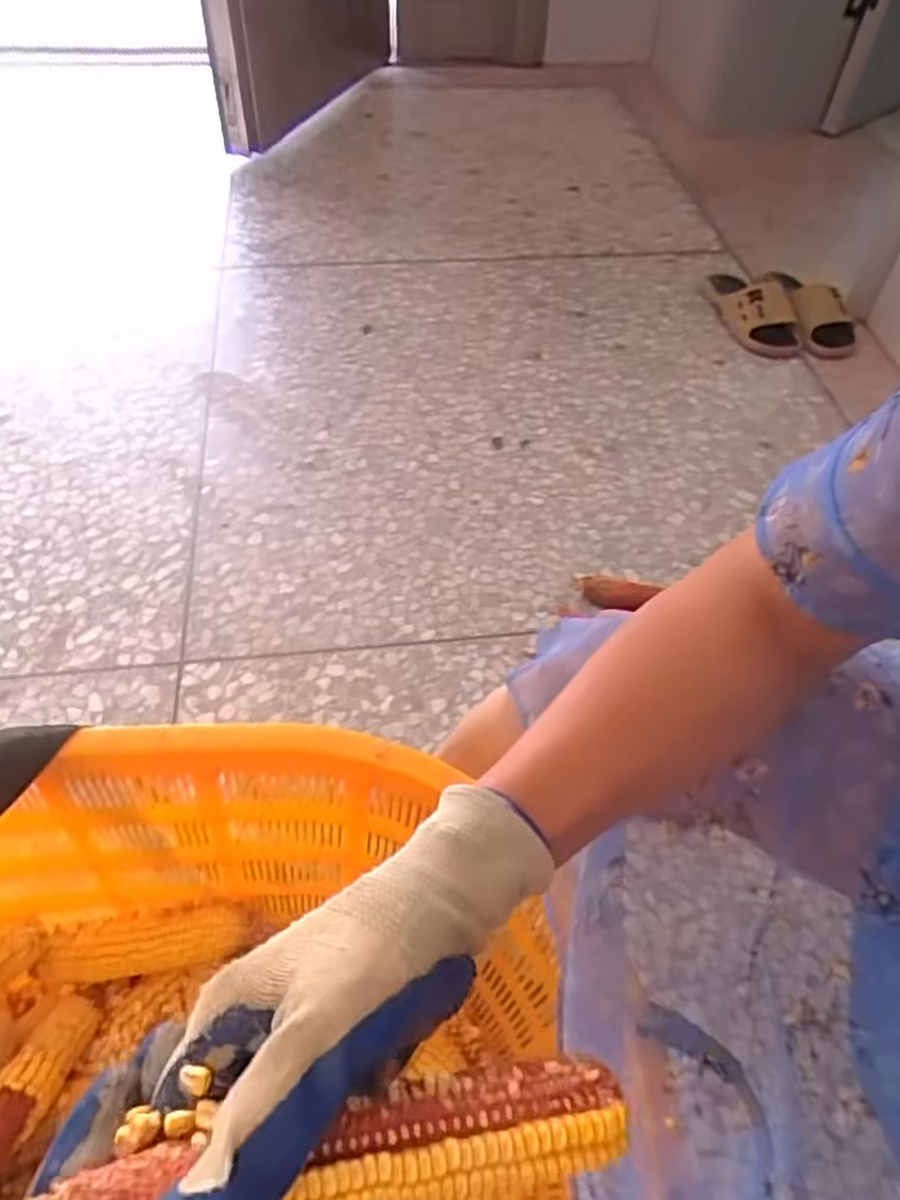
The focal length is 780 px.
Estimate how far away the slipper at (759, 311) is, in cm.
150.7
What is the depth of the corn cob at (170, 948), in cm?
65.5
